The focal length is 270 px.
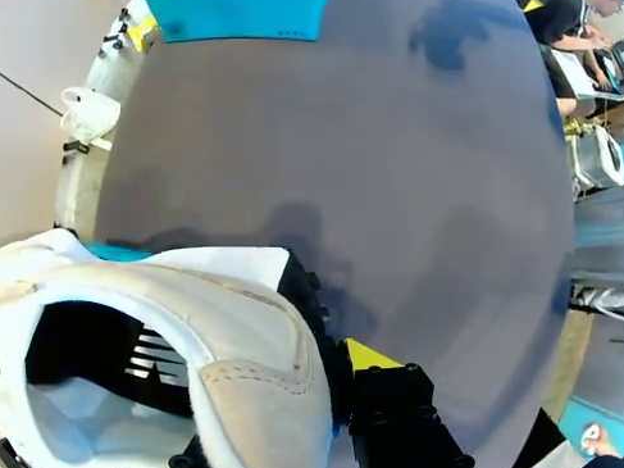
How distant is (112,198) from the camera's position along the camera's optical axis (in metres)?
0.366

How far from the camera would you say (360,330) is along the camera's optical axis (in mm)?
373

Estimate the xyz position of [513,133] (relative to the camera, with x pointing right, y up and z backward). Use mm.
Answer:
(407, 207, -413)

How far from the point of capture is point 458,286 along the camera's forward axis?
1.264 ft

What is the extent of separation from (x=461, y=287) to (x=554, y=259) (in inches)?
10.71

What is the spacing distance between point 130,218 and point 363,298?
38.4cm

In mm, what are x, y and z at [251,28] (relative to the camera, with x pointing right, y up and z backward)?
(-110, 360, -368)

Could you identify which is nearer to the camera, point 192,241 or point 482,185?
point 192,241

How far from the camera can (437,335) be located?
14.89 inches

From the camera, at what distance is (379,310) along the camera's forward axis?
0.376m

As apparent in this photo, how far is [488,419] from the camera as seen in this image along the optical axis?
1.222ft

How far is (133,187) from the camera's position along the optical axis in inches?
14.52

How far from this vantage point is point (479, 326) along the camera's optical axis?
38.3 centimetres

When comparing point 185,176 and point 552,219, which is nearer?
point 185,176

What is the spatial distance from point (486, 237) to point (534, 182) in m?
0.195

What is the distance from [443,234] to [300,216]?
22.4 centimetres

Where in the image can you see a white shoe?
(236, 372)
